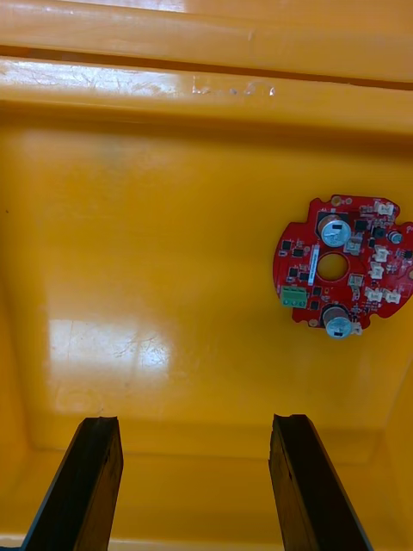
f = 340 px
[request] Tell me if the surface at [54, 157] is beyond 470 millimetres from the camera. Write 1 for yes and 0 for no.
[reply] 0
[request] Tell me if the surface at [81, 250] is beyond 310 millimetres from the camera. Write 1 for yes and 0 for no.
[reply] 0
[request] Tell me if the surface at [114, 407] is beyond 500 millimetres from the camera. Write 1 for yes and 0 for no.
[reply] 0
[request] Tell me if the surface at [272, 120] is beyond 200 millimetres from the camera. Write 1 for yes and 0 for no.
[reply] 0
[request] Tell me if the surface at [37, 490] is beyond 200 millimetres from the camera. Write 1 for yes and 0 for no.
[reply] 1
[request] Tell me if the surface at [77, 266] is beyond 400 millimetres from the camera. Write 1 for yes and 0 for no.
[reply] 0
